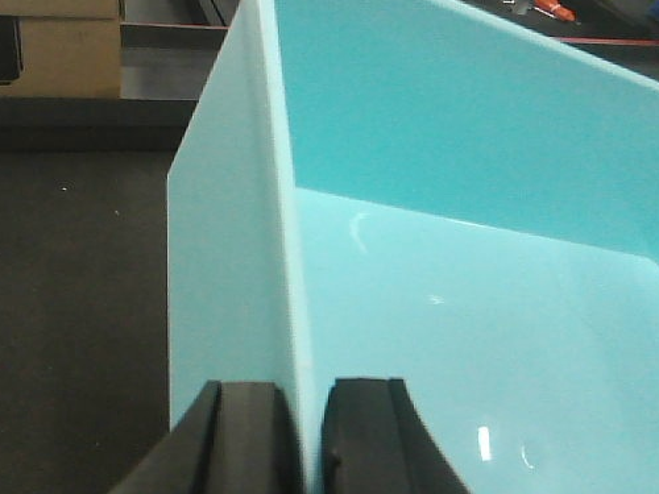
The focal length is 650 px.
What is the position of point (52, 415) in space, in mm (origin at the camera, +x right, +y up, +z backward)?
(-235, -143, -546)

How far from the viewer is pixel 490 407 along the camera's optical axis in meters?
0.27

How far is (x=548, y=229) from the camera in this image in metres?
0.36

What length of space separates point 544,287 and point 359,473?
25.5cm

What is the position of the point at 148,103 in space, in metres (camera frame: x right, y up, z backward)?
(-0.212, 0.168, -0.748)

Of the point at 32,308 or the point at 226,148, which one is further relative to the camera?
the point at 32,308

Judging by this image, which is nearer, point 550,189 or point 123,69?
point 550,189

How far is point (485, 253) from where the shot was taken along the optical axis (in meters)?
0.32

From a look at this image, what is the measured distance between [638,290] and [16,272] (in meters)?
0.57

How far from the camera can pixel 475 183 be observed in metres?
0.32

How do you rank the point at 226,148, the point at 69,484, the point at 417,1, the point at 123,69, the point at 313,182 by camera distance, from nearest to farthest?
the point at 226,148 < the point at 417,1 < the point at 313,182 < the point at 69,484 < the point at 123,69

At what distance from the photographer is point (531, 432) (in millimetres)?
270

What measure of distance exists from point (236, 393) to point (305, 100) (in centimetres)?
16.7

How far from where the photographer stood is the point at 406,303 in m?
0.28

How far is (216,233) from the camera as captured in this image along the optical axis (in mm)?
227

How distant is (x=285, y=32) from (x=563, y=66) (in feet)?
0.37

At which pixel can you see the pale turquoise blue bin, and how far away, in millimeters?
[479,304], 298 millimeters

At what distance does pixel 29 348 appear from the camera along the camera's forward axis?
59.0cm

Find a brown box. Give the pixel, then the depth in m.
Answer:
(5, 15), 0.658 m
